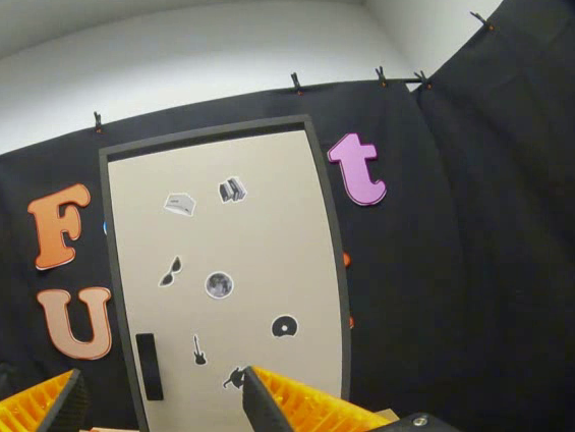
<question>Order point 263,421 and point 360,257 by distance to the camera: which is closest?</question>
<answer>Point 263,421.</answer>
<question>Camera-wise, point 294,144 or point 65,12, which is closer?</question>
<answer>Point 294,144.</answer>
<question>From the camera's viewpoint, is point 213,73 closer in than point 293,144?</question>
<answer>No.</answer>
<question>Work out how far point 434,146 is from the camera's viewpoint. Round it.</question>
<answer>Approximately 114cm.</answer>
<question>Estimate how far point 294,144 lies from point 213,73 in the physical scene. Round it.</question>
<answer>Approximately 116cm.</answer>
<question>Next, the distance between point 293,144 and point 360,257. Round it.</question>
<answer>Approximately 71cm.</answer>
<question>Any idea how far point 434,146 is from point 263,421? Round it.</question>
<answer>Approximately 124cm.</answer>
